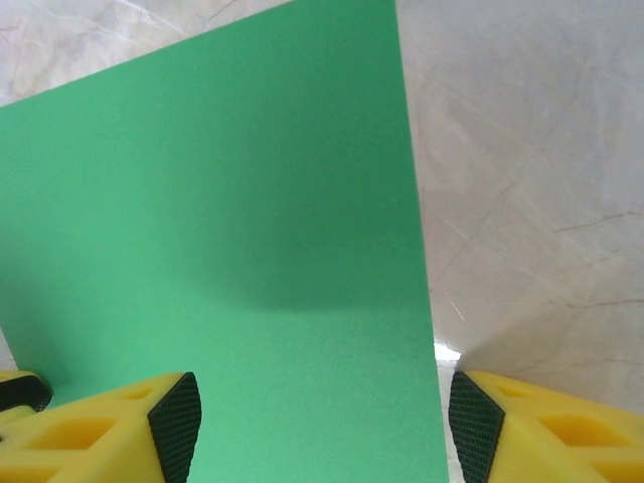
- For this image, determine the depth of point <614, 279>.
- 3 inches
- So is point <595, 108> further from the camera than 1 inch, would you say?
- yep
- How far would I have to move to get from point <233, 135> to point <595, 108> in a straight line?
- 3 inches
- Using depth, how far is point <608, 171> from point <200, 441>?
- 6 inches
